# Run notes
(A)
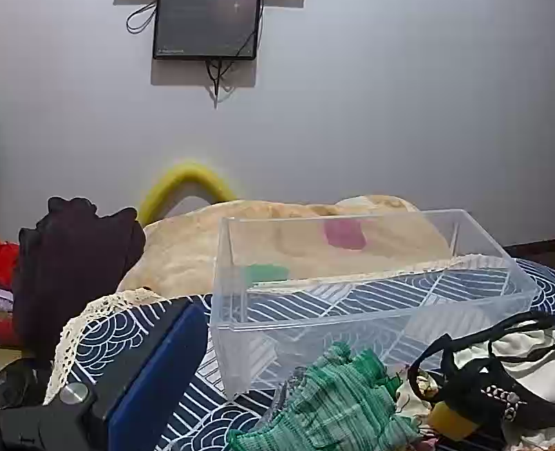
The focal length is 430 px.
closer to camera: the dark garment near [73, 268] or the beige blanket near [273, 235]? beige blanket
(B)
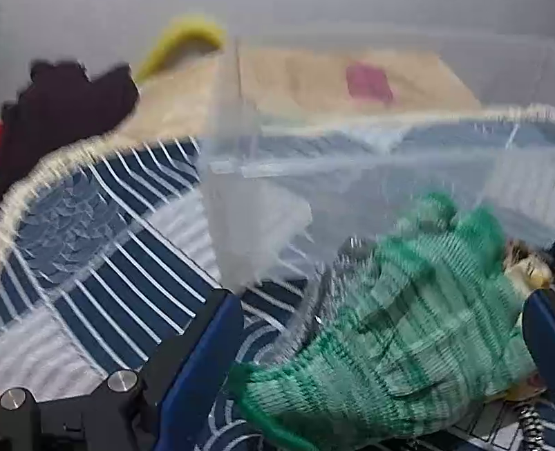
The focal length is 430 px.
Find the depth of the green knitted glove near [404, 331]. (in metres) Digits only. 0.13
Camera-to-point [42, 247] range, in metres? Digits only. 0.22
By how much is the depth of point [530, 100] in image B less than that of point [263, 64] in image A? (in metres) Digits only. 1.25
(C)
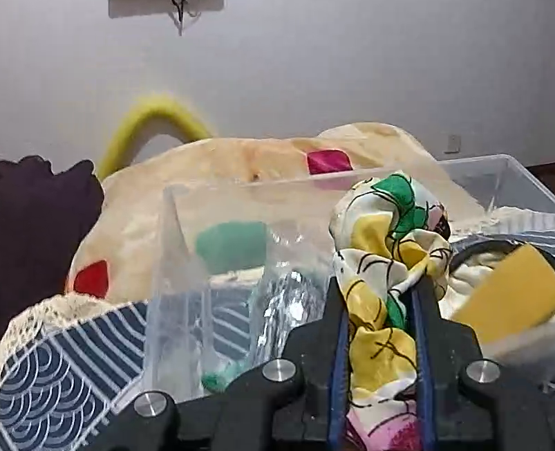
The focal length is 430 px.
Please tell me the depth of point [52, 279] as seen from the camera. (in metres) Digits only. 0.60
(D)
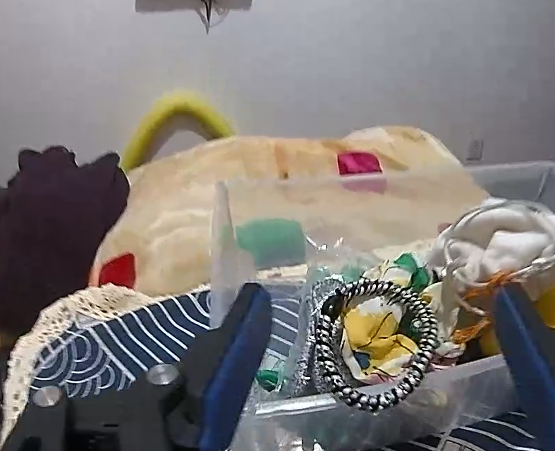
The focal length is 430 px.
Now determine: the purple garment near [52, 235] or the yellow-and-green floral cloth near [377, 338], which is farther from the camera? purple garment
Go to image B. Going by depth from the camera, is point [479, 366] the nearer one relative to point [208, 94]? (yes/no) yes
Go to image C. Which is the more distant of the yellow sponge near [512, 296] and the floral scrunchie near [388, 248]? yellow sponge
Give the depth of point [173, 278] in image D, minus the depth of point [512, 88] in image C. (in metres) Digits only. -1.18
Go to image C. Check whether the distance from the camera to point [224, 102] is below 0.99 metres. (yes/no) no
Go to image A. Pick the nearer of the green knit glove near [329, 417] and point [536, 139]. green knit glove near [329, 417]
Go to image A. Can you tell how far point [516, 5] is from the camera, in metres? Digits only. 1.58
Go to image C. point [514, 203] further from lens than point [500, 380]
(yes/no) yes
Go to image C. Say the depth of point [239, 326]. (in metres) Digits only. 0.27
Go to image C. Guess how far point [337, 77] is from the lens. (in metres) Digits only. 1.53
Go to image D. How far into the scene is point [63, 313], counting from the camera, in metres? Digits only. 0.29
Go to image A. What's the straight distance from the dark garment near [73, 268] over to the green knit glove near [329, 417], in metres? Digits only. 0.67
